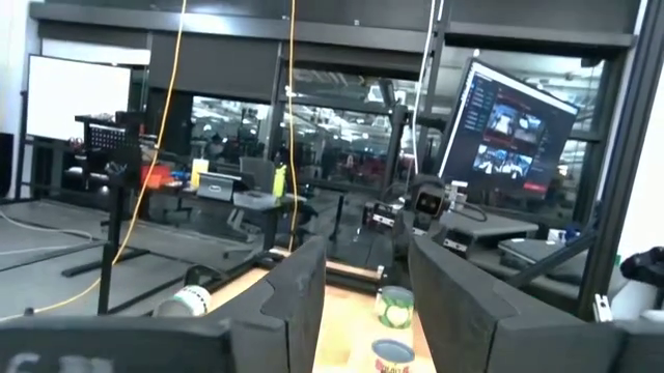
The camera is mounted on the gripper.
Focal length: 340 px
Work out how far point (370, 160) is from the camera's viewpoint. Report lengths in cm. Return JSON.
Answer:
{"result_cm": 358.5}
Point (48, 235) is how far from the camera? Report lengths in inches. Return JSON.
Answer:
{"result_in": 125.5}
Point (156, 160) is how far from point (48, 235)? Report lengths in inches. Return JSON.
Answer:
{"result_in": 72.0}
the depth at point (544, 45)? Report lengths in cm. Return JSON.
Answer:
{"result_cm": 277.6}
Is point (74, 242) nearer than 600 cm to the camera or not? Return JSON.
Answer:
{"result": true}
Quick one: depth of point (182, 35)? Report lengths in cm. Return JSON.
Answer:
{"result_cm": 350.8}
